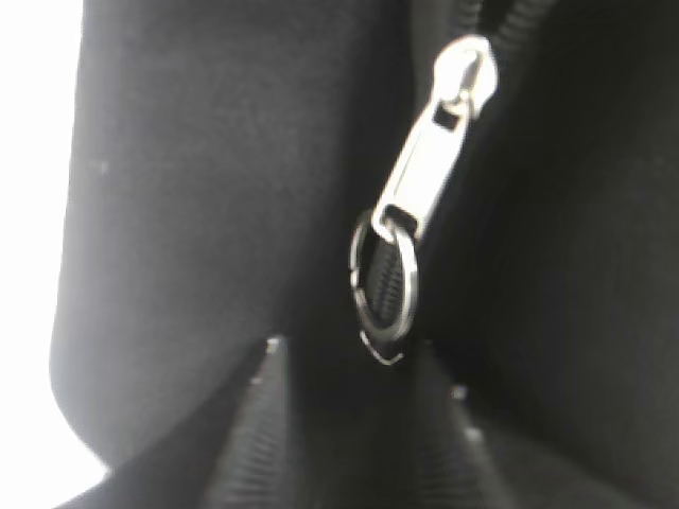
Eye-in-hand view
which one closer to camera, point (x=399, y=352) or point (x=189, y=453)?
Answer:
I'd say point (x=189, y=453).
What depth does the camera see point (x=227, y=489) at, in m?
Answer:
0.066m.
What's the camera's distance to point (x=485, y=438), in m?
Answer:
I'd say 0.078m.
